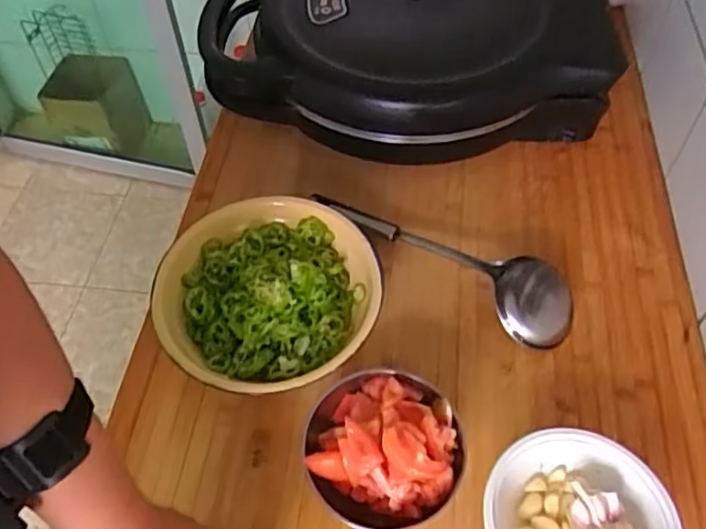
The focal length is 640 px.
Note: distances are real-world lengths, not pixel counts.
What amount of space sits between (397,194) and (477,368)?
0.234 metres

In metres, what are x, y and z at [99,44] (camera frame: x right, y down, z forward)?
(-0.652, -0.569, 1.611)

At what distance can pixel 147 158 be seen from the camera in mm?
1687

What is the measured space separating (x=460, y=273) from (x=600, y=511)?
0.261 metres

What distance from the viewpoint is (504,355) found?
644 mm

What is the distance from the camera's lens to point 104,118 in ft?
5.238

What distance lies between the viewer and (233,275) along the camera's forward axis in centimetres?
65.6

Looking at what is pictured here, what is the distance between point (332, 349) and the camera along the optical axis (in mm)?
621

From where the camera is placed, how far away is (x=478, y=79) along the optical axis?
695mm

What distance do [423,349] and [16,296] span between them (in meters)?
0.394

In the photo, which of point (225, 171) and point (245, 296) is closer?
point (245, 296)

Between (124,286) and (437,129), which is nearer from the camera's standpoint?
(437,129)

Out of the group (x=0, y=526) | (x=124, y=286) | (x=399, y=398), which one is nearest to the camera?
(x=0, y=526)

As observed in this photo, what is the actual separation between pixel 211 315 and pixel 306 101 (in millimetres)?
266

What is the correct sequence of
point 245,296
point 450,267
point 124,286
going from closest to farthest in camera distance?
1. point 245,296
2. point 450,267
3. point 124,286

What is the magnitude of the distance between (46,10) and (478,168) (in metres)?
1.232

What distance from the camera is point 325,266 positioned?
2.174 ft

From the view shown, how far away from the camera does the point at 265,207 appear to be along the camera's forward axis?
0.692 metres

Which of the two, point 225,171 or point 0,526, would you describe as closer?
point 0,526

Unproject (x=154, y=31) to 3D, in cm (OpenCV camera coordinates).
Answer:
(-49.8, -58.6, 157.2)

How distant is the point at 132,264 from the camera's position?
1.619 meters

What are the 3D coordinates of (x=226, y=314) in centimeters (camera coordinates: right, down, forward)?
(-12.2, 4.7, 61.9)

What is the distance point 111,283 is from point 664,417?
133.4 cm
